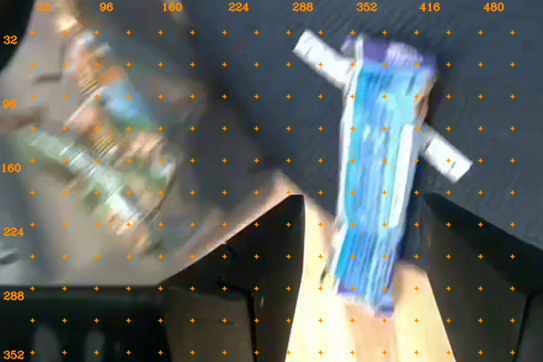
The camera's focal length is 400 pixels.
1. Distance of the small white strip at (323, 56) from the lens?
~18.9 cm
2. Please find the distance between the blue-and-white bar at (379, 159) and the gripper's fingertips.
~6.1 cm
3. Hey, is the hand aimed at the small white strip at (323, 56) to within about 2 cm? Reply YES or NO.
NO
